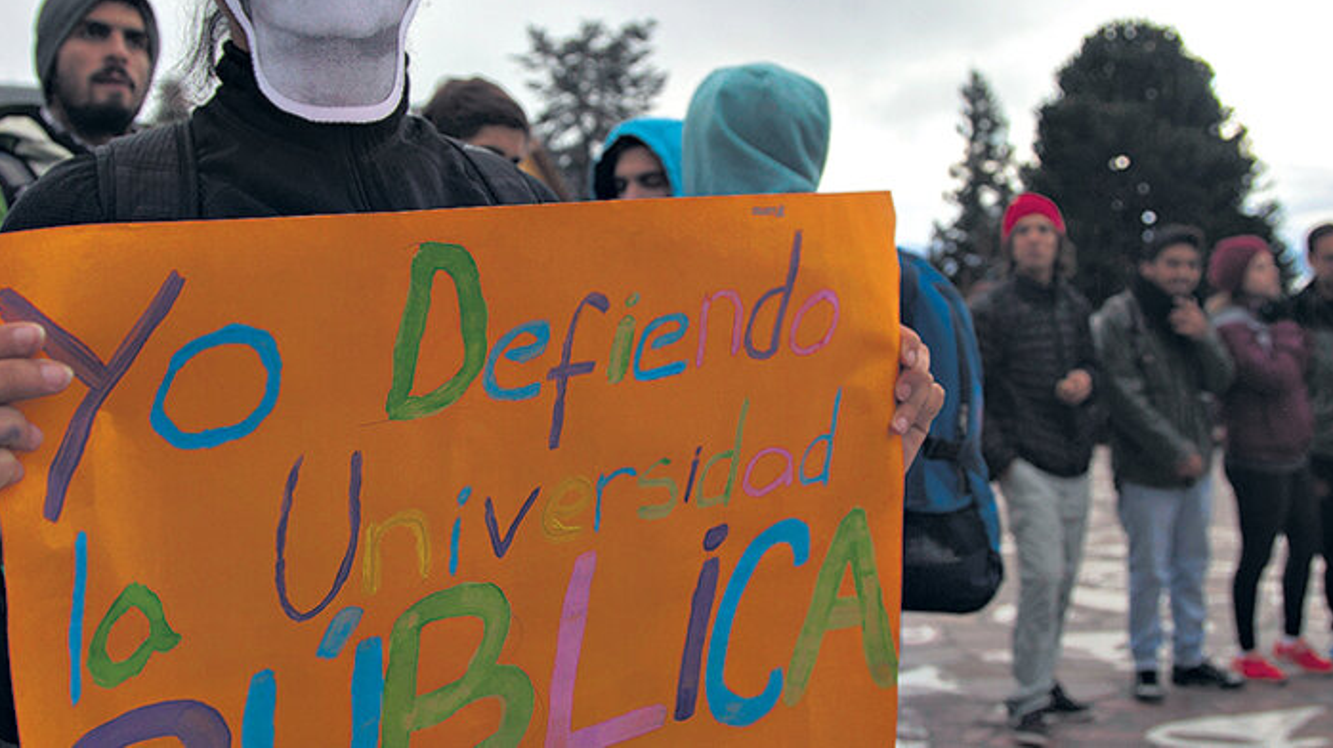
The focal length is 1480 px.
Length of the straight line joining the blue backpack @ <950, 460> and the spot at <856, 247>? A rough figure will do. Spell it out. three feet
How far do you reckon the spot at <340, 399> is from the spot at <841, 550>? A rough figure will do. Spell it out. two feet
Tell me if the blue backpack @ <950, 460> is beyond 10 feet from the camera. no
For this image, determine the depth of the spot at <841, 550>. A rough figure will do. Spell it out. five feet
Please report the distance between the lens and the spot at <340, 399>. A rough figure will do. Spell it out. five feet
Camera distance of the spot at <377, 380>? A rough figure will do. Spell it out. five feet
